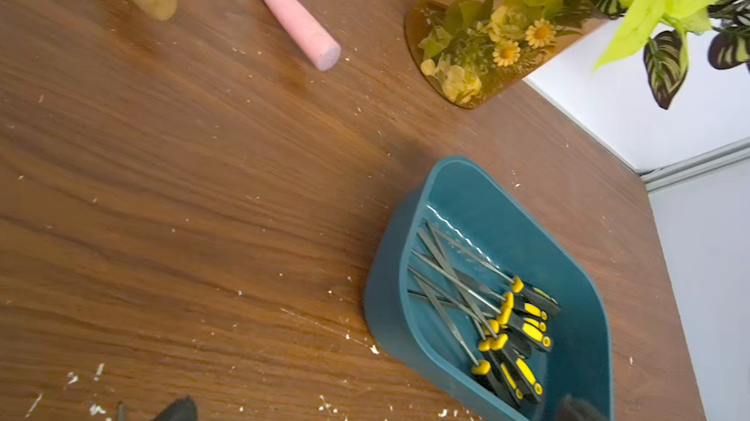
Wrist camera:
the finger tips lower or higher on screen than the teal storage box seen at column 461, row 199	Lower.
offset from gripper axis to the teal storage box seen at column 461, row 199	8.4 cm right; 7.1 cm down.
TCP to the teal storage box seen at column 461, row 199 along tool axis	25.1 cm.
